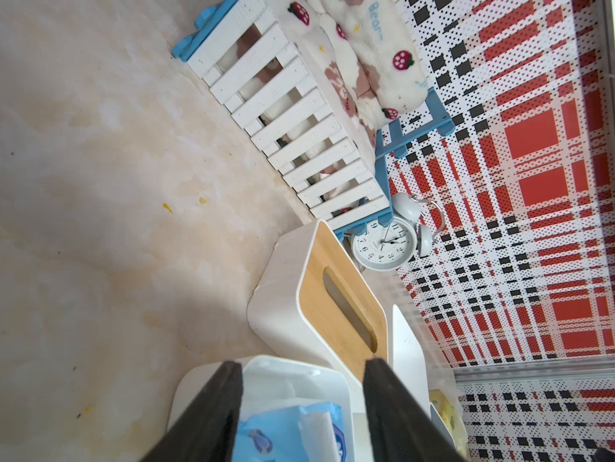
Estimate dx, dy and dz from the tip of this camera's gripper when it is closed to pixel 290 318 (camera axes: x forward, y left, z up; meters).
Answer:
(0.110, 0.011, -0.015)

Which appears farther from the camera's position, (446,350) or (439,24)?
(446,350)

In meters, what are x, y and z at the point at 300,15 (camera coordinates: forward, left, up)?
(0.325, 0.009, 0.255)

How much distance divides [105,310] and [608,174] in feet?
2.57

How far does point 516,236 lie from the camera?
2.050ft

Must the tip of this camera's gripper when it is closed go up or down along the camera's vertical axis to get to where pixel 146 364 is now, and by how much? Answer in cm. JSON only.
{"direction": "down", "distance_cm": 2.5}

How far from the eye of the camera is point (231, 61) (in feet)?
0.88

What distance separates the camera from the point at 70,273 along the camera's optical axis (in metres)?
0.14

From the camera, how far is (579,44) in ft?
1.35

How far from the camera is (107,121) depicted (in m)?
0.18

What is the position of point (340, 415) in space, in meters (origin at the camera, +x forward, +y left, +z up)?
(0.199, -0.025, -0.131)

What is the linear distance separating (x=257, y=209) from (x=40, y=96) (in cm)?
18.1

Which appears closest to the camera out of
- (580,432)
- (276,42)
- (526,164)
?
(276,42)

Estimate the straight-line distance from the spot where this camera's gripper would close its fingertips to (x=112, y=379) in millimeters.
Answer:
115

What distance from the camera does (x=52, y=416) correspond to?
0.384 feet

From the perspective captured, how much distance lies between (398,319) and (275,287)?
23.8 centimetres

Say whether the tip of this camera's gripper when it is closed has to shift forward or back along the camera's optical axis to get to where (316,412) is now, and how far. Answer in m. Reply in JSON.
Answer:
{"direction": "forward", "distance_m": 0.049}

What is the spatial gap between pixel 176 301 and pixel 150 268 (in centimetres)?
2.7

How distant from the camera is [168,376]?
6.38 inches

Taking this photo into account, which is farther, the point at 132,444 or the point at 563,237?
the point at 563,237

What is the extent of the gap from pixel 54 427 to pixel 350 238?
37.4 centimetres

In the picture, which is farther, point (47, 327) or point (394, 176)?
point (394, 176)

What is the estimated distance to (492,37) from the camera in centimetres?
43.9

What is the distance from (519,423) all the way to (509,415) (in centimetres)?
2.6

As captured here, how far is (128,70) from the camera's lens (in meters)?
0.21

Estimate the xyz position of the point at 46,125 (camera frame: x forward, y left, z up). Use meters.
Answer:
(0.149, 0.155, 0.058)

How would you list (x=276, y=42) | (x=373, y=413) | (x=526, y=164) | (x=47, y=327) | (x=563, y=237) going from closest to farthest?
(x=373, y=413) < (x=47, y=327) < (x=276, y=42) < (x=526, y=164) < (x=563, y=237)
